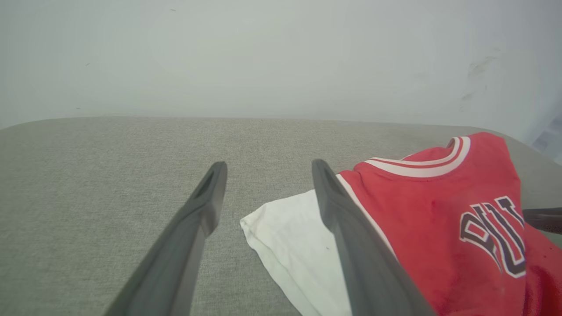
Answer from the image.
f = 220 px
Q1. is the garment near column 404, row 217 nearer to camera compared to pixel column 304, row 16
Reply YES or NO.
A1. YES

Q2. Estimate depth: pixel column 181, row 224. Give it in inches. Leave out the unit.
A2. 2.7

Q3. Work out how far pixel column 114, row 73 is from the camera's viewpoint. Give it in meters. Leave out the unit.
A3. 0.488

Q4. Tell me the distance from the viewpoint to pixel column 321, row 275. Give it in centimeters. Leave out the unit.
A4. 17.7

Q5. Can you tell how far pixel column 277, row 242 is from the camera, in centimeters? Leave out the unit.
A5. 19.6

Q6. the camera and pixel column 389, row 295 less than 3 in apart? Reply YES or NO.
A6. YES

